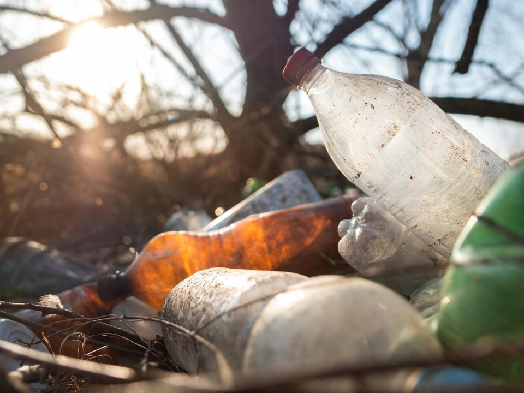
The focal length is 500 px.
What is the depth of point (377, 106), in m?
0.424
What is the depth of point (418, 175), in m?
0.411
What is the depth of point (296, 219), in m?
0.542
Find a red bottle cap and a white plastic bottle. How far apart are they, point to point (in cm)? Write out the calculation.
Red bottle cap: at (299, 66), depth: about 40.8 cm
White plastic bottle: at (399, 148), depth: about 41.7 cm
Difference in the image plane: about 10.7 cm
Depth difference = 41.7 - 40.8 = 0.9 cm
Straight-line distance = sqrt(difference in the image plane^2 + depth difference^2) = sqrt(10.7^2 + 0.9^2) = 10.7 cm
